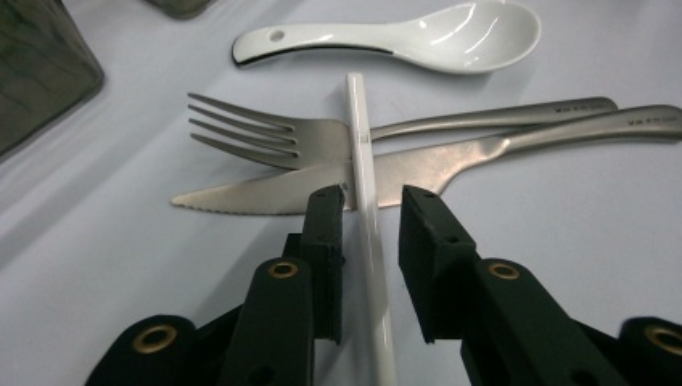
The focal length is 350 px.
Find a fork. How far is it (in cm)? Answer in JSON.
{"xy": [266, 137], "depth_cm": 13.9}
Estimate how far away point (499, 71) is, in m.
0.172
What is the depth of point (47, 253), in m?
0.110
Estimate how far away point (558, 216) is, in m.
0.143
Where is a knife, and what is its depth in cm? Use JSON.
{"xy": [266, 193], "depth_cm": 12.7}
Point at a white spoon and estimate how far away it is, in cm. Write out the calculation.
Position in the image: (419, 41)
Edge pixels: (240, 36), (539, 36)
Apparent span = 539 − 240 = 299 px
Real span ≈ 13.0 cm
Depth = focal length × real span ÷ apparent span = 350 × 13.0 ÷ 299 = 15.2 cm
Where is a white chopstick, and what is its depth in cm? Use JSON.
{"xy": [365, 200], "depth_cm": 12.6}
